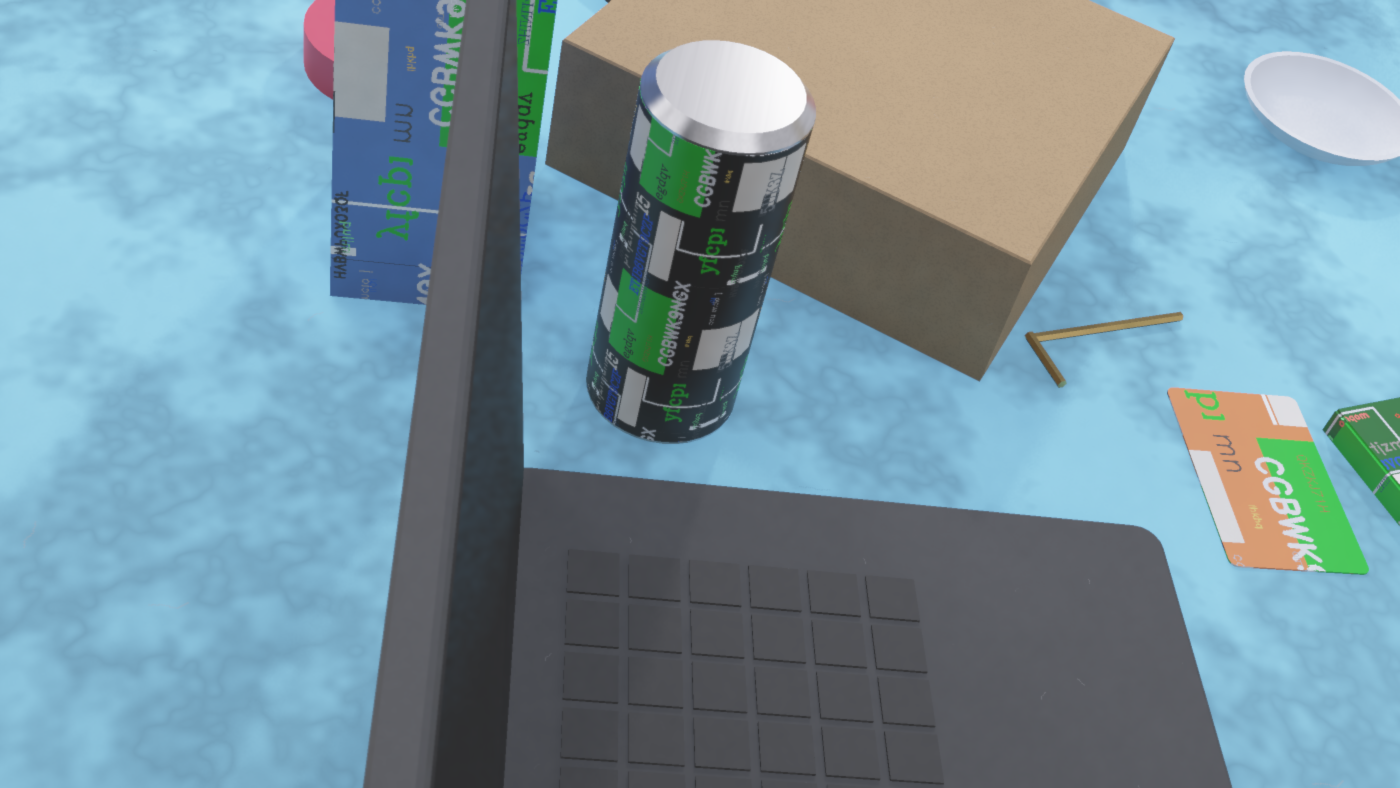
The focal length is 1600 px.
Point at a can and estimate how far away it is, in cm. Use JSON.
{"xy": [695, 236], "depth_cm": 47.7}
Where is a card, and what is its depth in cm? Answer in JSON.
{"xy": [1265, 483], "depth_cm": 58.8}
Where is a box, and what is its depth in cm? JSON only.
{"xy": [900, 142], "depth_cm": 59.1}
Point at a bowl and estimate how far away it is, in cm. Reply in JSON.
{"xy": [1324, 108], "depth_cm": 77.1}
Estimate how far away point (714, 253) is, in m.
0.482
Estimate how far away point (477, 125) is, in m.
0.309
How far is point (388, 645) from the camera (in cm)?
22.6
